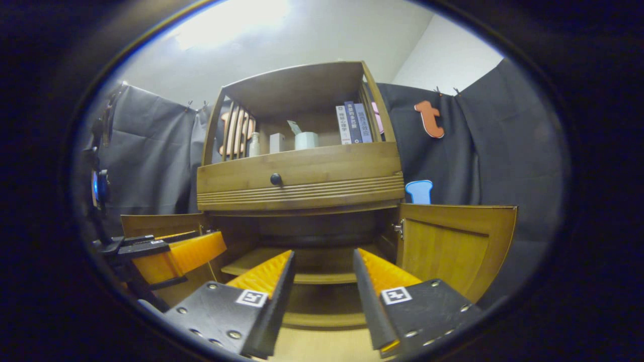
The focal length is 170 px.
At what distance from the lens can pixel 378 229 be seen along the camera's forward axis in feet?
1.773

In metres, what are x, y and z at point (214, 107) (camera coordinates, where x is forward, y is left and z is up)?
(0.424, 0.393, 0.318)

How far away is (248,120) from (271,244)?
67.1cm

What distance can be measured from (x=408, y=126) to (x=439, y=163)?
0.961ft

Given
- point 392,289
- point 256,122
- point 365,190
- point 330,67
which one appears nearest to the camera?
point 392,289

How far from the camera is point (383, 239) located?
467 millimetres

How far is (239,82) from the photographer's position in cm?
45.6

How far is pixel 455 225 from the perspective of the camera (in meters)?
0.146

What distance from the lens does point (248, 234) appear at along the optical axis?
0.537 metres

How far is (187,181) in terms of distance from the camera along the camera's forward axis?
0.648 meters

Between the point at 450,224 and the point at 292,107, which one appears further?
the point at 292,107

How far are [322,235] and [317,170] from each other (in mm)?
360

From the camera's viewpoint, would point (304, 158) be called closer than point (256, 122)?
Yes

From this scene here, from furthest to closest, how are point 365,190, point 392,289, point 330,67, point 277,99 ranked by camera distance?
1. point 277,99
2. point 330,67
3. point 365,190
4. point 392,289

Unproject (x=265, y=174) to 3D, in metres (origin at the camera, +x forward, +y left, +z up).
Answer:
(0.329, 0.121, 0.024)

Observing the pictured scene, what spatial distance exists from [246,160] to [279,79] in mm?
435

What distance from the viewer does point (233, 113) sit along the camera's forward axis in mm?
609

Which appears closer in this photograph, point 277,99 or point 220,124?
point 277,99

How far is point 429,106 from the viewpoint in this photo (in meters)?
0.782

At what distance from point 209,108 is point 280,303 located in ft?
4.153

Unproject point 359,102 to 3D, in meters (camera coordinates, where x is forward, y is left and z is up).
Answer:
(0.633, -0.171, 0.427)

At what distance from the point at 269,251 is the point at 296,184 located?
0.381 m

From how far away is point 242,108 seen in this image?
62.3cm
